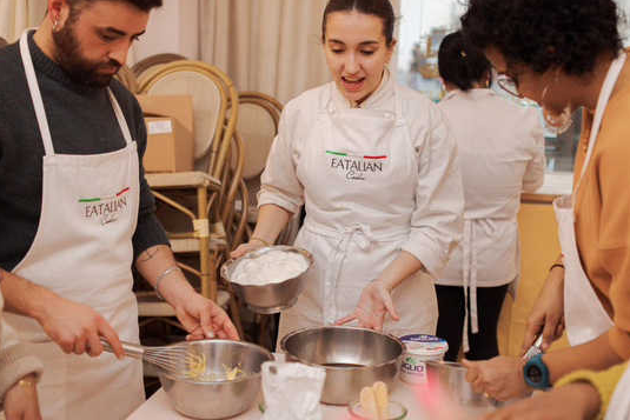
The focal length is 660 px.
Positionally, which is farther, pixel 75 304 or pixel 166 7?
pixel 166 7

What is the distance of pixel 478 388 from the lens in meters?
1.18

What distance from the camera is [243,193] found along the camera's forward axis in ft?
10.9

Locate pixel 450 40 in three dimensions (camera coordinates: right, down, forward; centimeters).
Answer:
(55, -69, 266)

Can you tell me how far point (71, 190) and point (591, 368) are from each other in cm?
106

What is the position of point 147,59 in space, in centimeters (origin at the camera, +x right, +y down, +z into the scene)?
(-87, -78, 348)

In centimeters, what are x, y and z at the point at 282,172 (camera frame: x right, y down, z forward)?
(-10, -12, 204)

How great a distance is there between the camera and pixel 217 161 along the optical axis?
3.16 m

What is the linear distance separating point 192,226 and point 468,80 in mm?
1364

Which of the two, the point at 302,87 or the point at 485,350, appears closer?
the point at 485,350

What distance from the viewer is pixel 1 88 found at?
1335 millimetres

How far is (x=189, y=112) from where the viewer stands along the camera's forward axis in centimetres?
305

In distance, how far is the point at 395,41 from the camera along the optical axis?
194cm

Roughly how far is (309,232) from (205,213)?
0.91m

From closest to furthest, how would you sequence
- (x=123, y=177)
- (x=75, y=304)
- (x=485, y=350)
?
1. (x=75, y=304)
2. (x=123, y=177)
3. (x=485, y=350)

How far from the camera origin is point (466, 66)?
2.64 m

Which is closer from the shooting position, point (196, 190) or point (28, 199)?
point (28, 199)

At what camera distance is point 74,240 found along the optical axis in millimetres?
1397

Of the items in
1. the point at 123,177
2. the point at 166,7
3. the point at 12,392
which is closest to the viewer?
the point at 12,392

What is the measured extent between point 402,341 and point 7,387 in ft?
2.40

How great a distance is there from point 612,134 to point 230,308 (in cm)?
235

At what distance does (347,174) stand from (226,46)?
2.13 m

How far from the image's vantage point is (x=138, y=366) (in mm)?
1561
